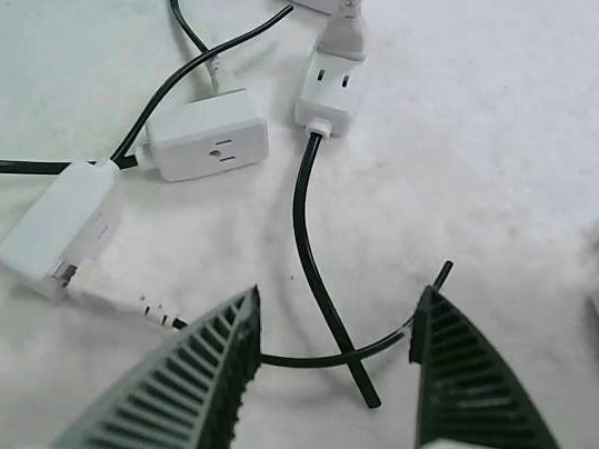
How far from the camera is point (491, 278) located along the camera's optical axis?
0.709 ft

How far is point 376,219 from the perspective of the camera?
0.226 m

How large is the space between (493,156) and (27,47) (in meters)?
0.248

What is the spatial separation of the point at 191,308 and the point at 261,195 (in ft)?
0.196

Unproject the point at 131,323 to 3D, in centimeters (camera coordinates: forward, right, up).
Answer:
(19.7, -6.6, -3.9)

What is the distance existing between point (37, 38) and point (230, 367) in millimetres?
245

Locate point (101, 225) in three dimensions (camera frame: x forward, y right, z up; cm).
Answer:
(20.0, -7.9, 0.0)

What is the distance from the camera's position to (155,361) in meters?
0.099

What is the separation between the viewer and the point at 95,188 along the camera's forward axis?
0.193 meters

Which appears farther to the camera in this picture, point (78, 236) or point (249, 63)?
point (249, 63)

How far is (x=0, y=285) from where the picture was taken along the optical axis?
202 mm

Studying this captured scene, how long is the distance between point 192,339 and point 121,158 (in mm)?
139

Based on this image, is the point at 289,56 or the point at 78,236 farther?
the point at 289,56

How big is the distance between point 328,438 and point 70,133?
0.179 metres

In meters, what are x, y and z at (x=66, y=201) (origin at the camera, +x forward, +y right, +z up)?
(0.189, -0.088, 0.009)

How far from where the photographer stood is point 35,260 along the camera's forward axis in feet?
0.581

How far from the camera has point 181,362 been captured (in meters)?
0.100

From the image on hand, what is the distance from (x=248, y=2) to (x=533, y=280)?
21.2 centimetres

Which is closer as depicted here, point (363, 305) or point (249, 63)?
point (363, 305)

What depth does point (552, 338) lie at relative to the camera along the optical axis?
206 mm

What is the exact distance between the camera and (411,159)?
0.242m
